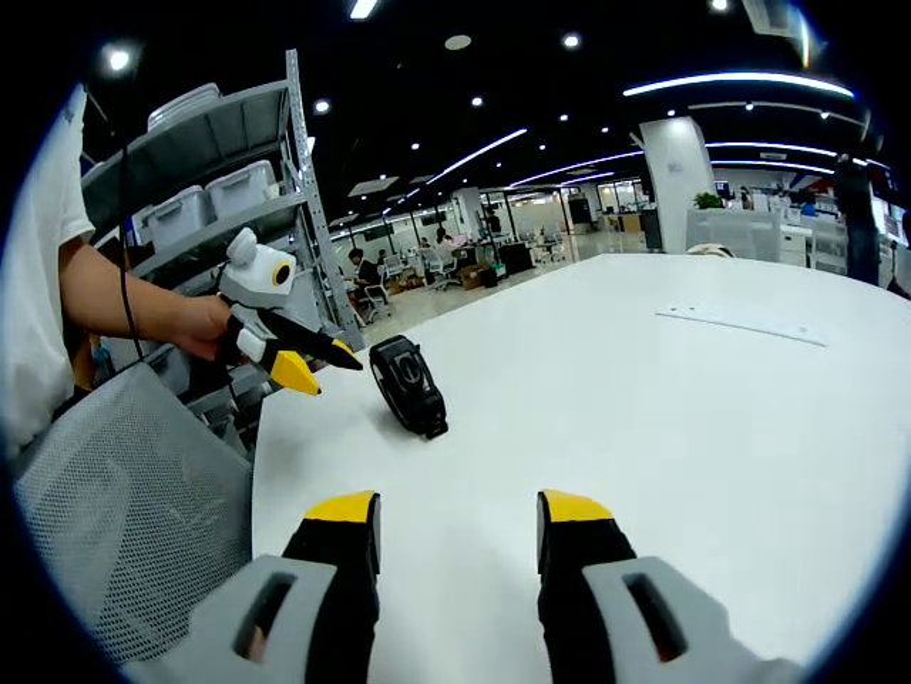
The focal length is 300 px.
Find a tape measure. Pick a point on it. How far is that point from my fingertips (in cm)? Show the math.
Where the fingertips would meet: at (468, 489), depth ≈ 12.5 cm
Tape measure: at (407, 385), depth ≈ 27.3 cm
Ahead = object depth - fingertip depth = 27.3 - 12.5 = 14.8 cm
Right of the fingertips ≈ -5.2 cm
Down from the fingertips ≈ -3.1 cm
Total distance = sqrt(ahead^2 + right^2 + down^2) = sqrt(14.8^2 + (-5.2)^2 + (-3.1)^2) = 16.0 cm
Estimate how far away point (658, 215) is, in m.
3.948
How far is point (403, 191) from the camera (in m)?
5.027
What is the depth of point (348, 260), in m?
4.968
